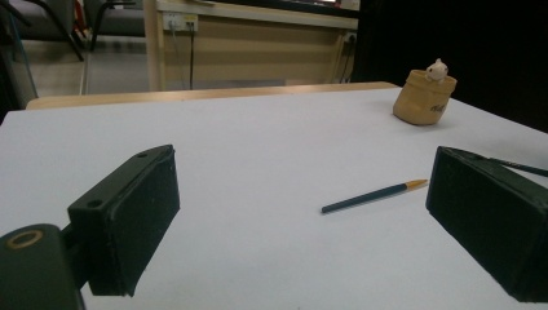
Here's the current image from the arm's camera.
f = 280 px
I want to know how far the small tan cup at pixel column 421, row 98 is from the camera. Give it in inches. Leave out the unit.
17.7

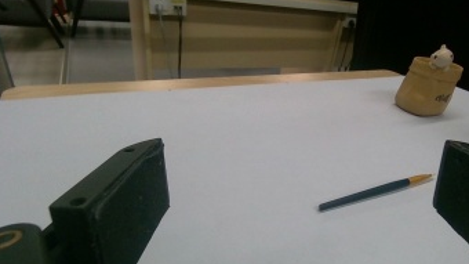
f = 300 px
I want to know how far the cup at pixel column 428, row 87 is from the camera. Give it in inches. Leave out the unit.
17.6

